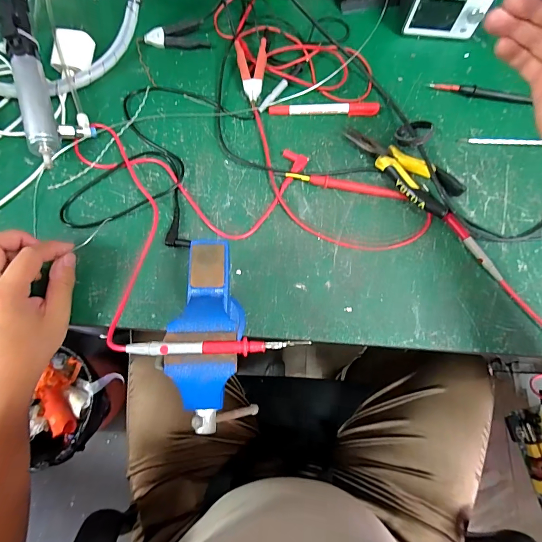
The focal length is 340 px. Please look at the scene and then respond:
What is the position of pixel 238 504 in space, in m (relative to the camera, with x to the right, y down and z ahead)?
(-0.038, 0.263, 0.405)

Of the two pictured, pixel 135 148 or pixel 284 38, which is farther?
pixel 284 38

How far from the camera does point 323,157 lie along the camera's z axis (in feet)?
1.35

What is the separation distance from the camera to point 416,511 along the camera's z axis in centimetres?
49.2

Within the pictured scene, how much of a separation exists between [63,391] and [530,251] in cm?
96.0

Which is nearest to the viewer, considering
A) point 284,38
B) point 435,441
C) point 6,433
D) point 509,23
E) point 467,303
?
point 509,23

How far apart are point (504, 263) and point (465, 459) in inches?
12.12

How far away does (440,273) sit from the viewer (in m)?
0.38

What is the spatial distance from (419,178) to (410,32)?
23.1 cm

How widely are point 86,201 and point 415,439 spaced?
0.55 m

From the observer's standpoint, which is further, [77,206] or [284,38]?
[284,38]

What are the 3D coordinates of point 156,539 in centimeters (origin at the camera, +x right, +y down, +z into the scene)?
(-15.2, 35.2, 47.2)

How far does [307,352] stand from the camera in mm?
1090

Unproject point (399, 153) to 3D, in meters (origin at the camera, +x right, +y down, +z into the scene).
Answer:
(0.152, -0.141, 0.401)

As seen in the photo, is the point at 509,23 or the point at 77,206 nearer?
the point at 509,23

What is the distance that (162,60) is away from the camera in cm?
44.4

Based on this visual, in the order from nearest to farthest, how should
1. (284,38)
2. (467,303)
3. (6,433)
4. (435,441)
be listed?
(6,433), (467,303), (284,38), (435,441)

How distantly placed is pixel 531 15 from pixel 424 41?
24.2 centimetres

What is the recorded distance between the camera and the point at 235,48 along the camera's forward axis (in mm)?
431

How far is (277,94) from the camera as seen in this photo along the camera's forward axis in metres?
0.43

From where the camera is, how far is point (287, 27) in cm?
46.4

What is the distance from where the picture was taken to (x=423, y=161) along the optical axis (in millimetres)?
393

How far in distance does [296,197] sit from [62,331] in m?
0.28
